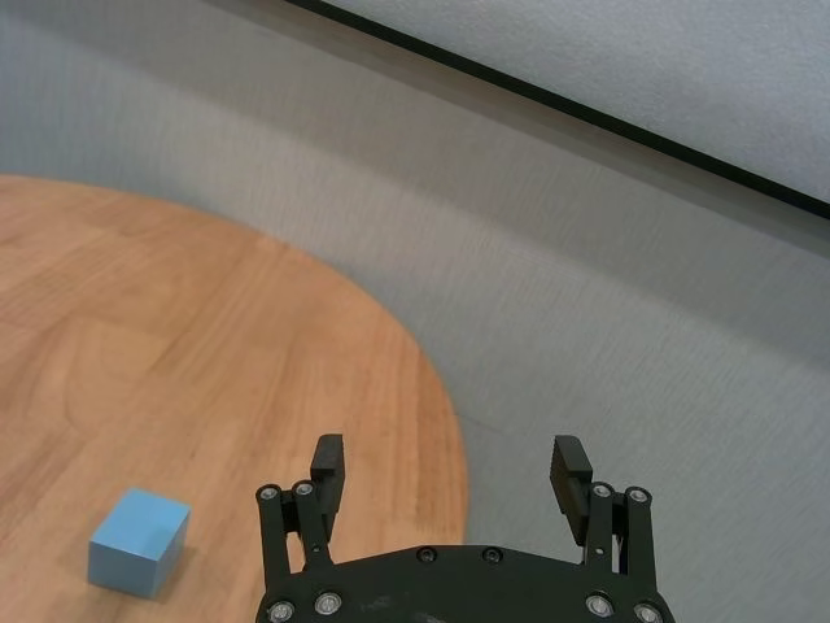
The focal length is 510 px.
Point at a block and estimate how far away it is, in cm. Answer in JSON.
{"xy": [136, 544], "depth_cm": 21.9}
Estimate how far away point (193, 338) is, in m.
0.396
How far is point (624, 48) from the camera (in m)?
0.419
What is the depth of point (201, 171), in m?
0.589
